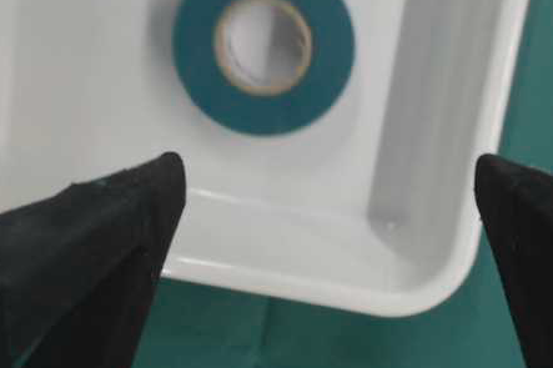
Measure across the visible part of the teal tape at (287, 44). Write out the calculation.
True size ≈ 6.8 cm
Endpoints: (174, 44), (353, 44)
Apparent size = 353 − 174 = 179 px
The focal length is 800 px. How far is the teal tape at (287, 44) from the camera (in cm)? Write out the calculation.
Depth = focal length × true size / apparent size = 800 × 6.8 / 179 = 30.4 cm
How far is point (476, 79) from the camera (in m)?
0.29
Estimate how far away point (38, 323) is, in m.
0.10
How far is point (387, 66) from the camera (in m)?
0.32
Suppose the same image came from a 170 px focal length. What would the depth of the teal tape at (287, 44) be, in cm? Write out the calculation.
Depth = focal length × true size / apparent size = 170 × 6.8 / 179 = 6.5 cm
